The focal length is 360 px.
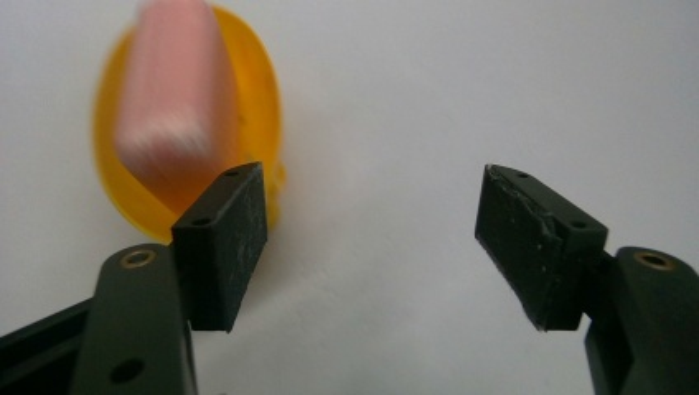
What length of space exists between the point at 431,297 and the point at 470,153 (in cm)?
9.1

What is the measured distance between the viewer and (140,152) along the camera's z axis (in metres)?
0.106

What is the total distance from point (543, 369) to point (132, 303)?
17.3 cm

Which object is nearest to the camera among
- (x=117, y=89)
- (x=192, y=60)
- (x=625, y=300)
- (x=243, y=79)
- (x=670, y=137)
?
(x=625, y=300)

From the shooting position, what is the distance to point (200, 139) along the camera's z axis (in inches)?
4.35

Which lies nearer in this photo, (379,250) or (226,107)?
(226,107)

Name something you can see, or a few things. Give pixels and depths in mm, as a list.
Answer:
- blurred pink block (173,91): 110 mm
- dish (124,190): 132 mm

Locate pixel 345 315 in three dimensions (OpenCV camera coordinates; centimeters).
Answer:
(-0.2, 5.4, 16.5)

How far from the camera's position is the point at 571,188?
209 mm

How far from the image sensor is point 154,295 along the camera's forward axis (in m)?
0.063

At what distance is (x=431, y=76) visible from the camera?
241 millimetres

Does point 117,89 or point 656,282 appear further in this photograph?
point 117,89

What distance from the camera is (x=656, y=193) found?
0.213 m

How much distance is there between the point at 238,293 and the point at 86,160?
157 mm

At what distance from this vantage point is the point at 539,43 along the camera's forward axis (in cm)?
26.8

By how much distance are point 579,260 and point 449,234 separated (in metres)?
0.114

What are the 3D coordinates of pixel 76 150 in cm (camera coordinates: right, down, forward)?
(-14.6, -2.5, 19.0)

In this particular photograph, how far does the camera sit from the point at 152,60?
0.376 feet
